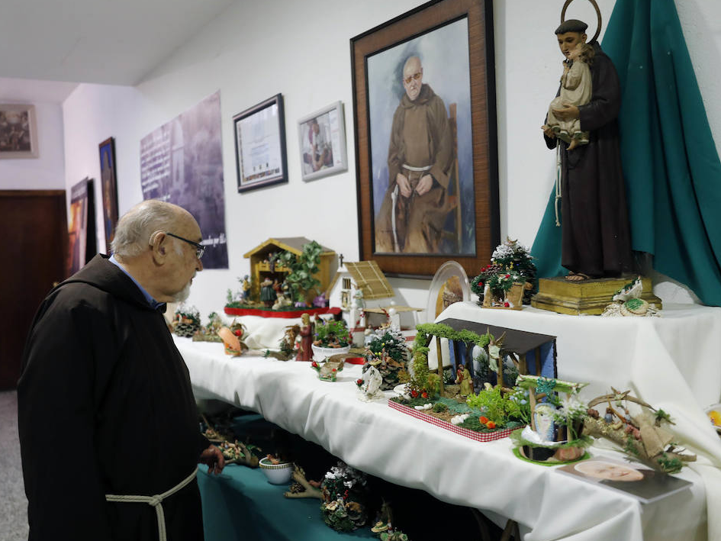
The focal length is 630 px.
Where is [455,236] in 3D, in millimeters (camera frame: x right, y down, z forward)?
(367, -134, 2487)

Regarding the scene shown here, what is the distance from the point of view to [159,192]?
212 inches

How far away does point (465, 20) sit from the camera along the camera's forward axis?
2.37 m

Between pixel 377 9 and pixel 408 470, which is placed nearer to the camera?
pixel 408 470

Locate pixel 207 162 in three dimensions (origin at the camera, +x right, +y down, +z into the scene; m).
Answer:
(-1.13, -0.79, 4.57)

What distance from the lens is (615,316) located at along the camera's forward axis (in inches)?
64.7

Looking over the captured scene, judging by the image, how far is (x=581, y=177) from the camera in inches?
69.3

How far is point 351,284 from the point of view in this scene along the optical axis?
2740 millimetres

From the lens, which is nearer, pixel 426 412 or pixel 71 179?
pixel 426 412

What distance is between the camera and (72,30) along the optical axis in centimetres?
433

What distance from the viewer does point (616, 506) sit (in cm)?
119

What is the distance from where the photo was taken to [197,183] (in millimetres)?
4726

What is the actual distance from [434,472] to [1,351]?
26.1ft

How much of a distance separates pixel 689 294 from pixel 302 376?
125 centimetres

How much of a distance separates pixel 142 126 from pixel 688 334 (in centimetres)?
522

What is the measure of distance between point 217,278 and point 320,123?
6.00 ft

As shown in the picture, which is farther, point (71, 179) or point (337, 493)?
point (71, 179)

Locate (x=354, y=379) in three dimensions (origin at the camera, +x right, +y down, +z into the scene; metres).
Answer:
(-0.02, 0.38, 2.19)

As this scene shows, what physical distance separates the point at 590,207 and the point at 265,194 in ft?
8.27

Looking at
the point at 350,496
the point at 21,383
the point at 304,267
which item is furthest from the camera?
the point at 304,267

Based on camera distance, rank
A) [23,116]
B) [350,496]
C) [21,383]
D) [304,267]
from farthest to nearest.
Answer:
[23,116]
[304,267]
[350,496]
[21,383]

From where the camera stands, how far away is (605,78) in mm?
1690

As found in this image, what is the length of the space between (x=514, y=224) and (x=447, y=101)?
22.3 inches
